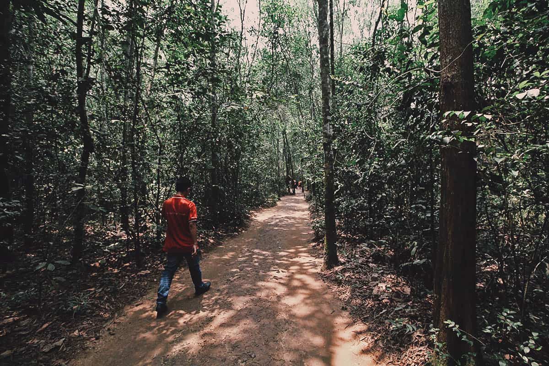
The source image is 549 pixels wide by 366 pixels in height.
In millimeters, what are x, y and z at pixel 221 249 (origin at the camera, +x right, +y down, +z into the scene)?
(-1760, 2202, 7688)

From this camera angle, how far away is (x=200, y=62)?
6.63 m

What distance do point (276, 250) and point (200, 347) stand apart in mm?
4437

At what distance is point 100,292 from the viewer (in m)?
4.51

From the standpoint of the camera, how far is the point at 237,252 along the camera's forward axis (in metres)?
7.39

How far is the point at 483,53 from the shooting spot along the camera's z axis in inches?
101

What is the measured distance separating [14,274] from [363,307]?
704cm

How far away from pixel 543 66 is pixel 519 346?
2613 millimetres

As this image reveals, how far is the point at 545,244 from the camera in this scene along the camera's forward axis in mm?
2717

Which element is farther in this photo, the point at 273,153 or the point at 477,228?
the point at 273,153

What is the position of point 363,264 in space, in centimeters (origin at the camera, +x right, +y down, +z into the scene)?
(200, 184, 521)

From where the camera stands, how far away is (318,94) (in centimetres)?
1956

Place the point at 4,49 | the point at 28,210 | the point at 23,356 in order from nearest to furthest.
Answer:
the point at 23,356 → the point at 4,49 → the point at 28,210

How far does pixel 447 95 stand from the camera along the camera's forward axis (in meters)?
2.28

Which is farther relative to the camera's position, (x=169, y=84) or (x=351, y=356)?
(x=169, y=84)

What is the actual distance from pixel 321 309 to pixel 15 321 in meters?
4.81

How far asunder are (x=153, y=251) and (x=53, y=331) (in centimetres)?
304

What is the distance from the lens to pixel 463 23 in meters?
2.24

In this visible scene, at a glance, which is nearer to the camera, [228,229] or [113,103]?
[113,103]

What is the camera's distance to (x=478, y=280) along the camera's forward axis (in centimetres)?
372

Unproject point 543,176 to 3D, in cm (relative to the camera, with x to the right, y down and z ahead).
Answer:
(312, -8, 268)

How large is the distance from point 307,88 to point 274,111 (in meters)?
5.30

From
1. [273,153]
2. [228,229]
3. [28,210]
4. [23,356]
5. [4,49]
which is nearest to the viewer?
[23,356]
